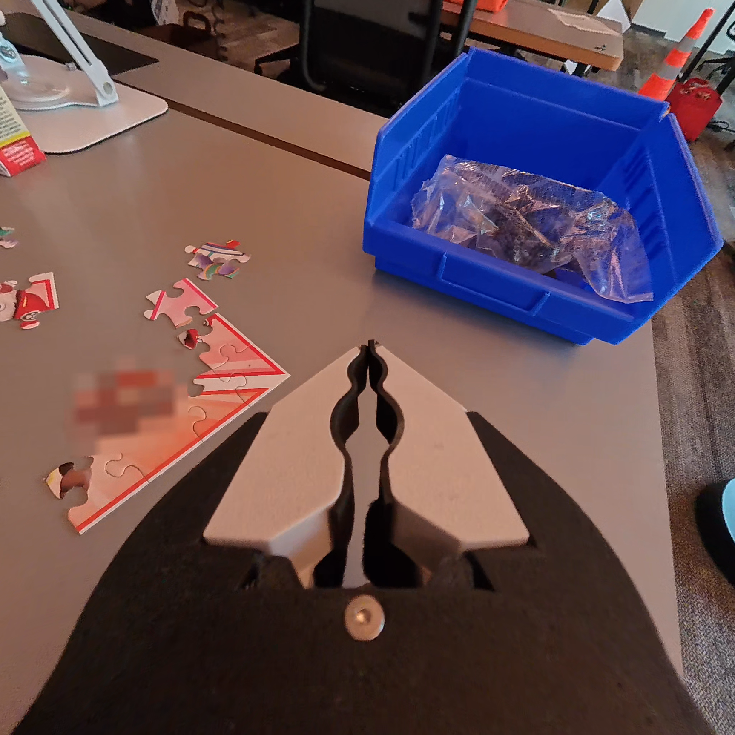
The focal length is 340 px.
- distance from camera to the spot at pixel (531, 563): 2.3 in
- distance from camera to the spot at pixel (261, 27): 126.0 in
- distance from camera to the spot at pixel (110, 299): 9.7 in
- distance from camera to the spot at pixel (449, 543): 2.5 in
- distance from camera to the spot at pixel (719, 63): 170.5 in
